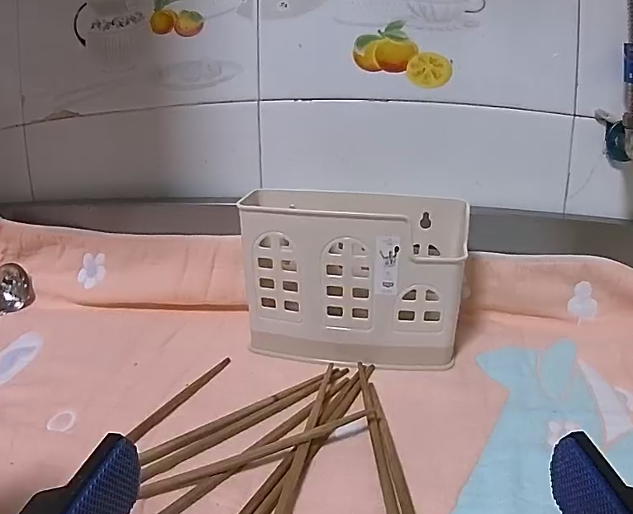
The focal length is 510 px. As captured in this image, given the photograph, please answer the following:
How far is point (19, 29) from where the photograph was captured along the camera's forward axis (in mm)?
529

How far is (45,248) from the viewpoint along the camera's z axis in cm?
58.6

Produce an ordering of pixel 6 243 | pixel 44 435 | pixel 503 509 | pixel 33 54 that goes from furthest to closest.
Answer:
pixel 6 243 > pixel 33 54 > pixel 44 435 > pixel 503 509

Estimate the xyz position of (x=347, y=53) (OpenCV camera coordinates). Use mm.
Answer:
(30, -207, 487)

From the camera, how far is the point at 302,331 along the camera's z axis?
0.452 metres

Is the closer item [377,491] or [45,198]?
[377,491]

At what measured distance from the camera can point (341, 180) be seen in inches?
21.13

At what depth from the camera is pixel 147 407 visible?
0.393 metres

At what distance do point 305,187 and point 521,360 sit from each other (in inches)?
11.24

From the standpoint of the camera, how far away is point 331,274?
16.70 inches

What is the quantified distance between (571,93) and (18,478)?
0.604 metres

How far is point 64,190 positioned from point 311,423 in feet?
1.483

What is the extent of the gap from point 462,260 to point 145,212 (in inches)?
13.96

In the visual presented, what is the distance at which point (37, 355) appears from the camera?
18.43 inches

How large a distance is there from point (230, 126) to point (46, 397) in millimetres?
334

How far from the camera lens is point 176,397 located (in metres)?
0.399

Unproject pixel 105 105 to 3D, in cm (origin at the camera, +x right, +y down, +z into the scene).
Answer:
(-25.1, -18.3, 55.0)

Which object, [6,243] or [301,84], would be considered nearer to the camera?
[301,84]

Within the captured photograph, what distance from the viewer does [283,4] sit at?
47.9 centimetres

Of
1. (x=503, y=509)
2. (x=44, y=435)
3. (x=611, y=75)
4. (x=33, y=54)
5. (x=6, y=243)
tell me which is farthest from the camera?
(x=6, y=243)

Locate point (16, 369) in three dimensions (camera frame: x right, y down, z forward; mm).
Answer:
(-305, 108, 441)

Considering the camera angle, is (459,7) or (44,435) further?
(459,7)

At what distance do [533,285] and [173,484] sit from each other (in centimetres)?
39.5
